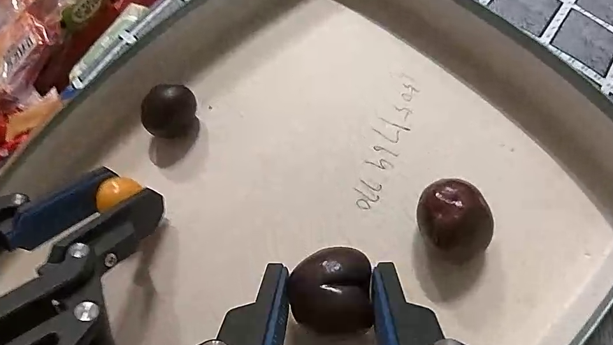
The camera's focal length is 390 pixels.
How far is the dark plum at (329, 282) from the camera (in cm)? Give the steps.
Physical size ≈ 2.6 cm
Edge pixels: (328, 247), (331, 335)
Apparent size = √((331 - 328)² + (335 - 247)²) = 88 px
Depth = focal length · physical size / apparent size = 390 · 2.6 / 88 = 11.5 cm
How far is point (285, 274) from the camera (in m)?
0.115
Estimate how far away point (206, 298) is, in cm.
14.2
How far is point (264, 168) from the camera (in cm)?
16.0
